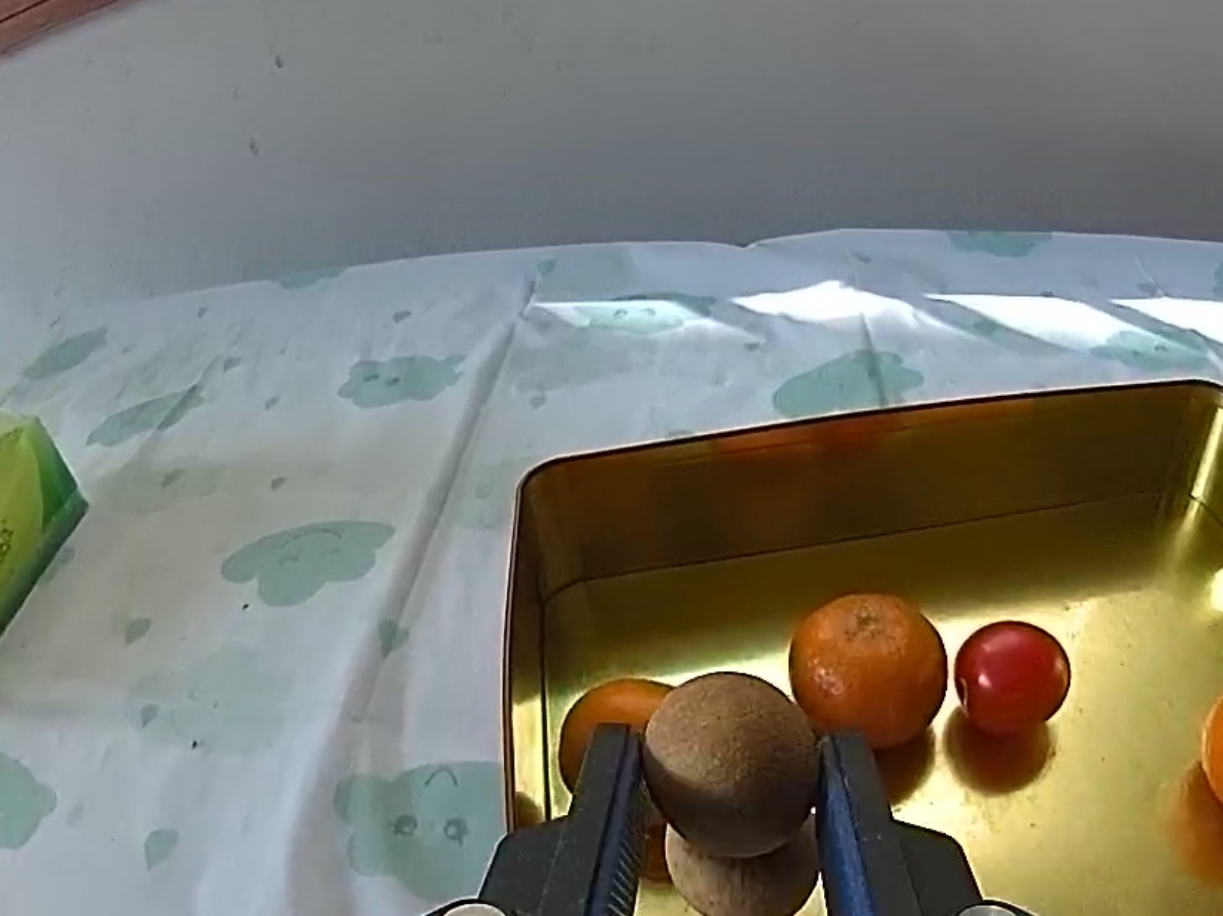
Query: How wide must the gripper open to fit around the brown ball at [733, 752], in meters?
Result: 0.022 m
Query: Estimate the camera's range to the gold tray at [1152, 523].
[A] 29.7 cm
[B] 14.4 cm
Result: A
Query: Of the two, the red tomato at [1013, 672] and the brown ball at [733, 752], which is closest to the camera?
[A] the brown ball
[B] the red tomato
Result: A
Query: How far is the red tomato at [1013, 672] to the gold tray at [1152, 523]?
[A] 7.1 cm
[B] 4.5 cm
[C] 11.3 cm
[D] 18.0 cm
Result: C
